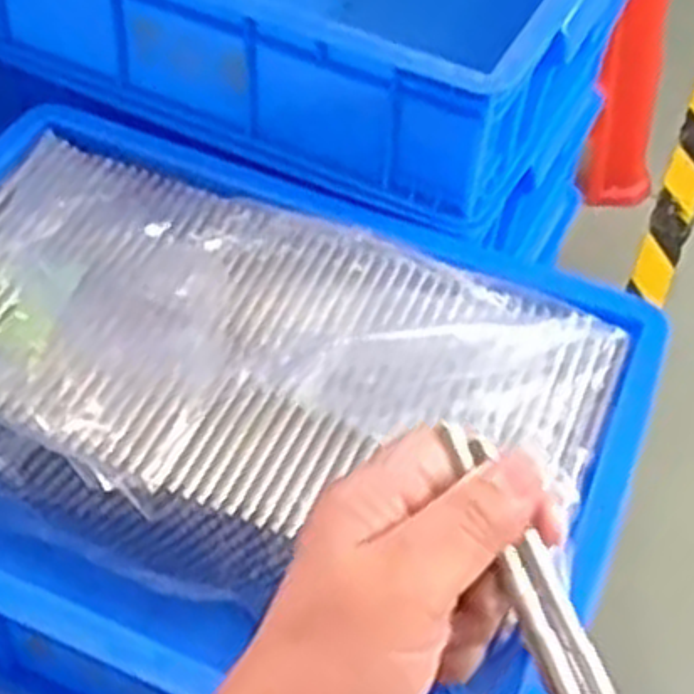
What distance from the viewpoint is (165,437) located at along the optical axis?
612 millimetres

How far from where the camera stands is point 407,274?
0.654 meters

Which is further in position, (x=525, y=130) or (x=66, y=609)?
(x=525, y=130)

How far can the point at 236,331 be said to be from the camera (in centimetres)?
64.9

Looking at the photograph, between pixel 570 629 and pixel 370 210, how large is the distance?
391 millimetres

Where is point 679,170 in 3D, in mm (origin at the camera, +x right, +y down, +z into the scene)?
(373, -198, 1329)

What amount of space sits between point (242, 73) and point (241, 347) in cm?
16.7

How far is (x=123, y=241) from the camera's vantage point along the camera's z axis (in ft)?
2.206

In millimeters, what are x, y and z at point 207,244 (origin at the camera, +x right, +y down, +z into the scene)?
(-76, -56, 645)

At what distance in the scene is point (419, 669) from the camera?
339 millimetres

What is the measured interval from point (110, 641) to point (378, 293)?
0.230m

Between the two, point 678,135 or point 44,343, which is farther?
point 678,135

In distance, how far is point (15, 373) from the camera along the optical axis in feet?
2.011

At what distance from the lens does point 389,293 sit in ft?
2.153

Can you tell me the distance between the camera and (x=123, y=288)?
2.101ft

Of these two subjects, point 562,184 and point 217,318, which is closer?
point 217,318

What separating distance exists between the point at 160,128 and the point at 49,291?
0.594 ft

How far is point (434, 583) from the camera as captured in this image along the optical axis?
341 mm

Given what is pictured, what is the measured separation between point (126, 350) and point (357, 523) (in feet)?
0.977

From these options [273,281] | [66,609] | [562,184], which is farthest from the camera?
[562,184]

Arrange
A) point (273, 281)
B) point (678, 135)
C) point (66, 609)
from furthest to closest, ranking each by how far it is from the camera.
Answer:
point (678, 135) > point (273, 281) > point (66, 609)

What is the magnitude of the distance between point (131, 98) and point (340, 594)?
50.6 cm

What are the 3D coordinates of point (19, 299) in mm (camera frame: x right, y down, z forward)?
(-175, -25, 629)
